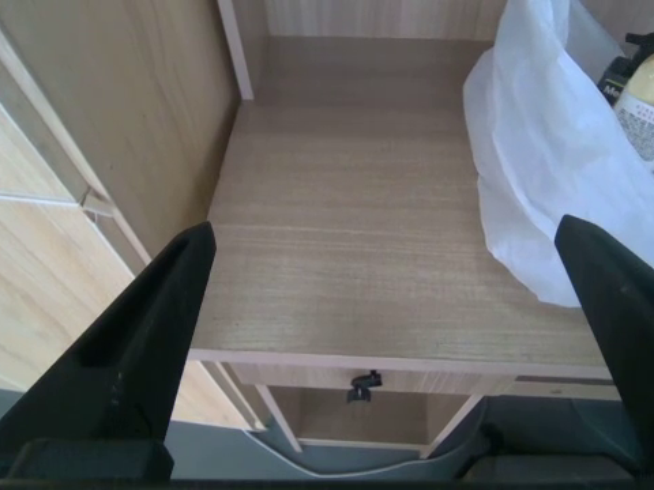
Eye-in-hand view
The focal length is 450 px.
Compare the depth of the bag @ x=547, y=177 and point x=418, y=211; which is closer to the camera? the bag @ x=547, y=177
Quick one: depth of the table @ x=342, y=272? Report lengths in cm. 41.0 cm
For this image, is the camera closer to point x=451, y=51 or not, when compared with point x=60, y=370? no
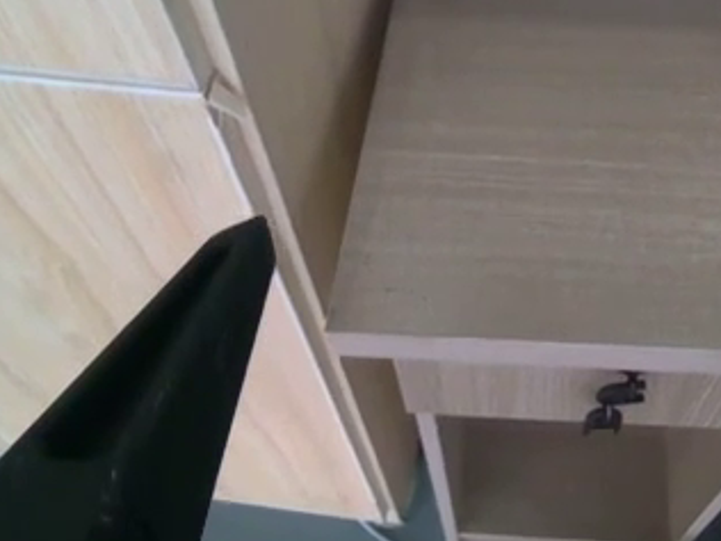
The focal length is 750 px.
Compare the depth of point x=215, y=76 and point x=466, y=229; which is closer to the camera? point x=215, y=76
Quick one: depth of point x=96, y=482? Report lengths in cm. 8.3 cm
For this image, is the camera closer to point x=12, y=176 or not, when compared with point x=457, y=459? yes
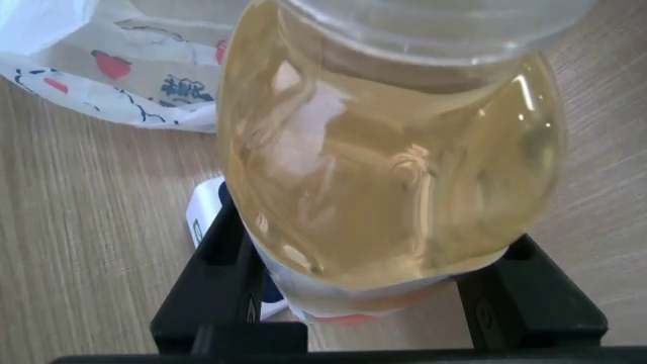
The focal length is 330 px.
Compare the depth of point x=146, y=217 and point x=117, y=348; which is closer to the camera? point x=117, y=348
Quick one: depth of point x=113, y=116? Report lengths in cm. 23.5 cm
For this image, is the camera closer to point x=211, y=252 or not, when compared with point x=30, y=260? yes
